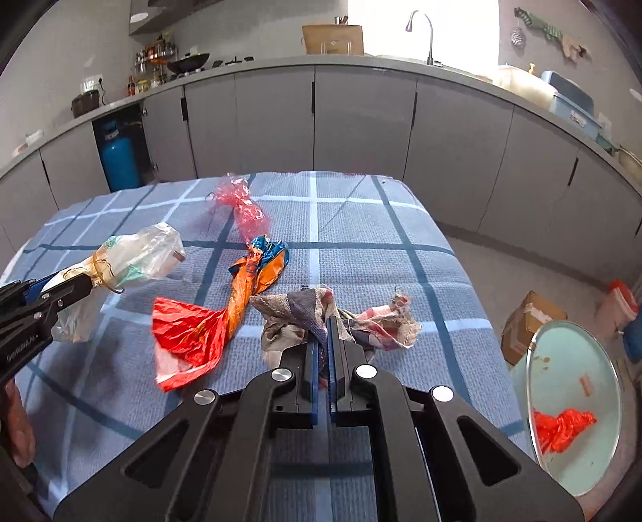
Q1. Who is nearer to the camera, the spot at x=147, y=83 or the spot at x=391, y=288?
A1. spot at x=391, y=288

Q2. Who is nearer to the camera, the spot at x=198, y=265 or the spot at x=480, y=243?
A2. spot at x=198, y=265

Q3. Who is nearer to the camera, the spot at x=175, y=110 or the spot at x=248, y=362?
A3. spot at x=248, y=362

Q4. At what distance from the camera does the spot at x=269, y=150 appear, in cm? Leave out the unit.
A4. 114.0

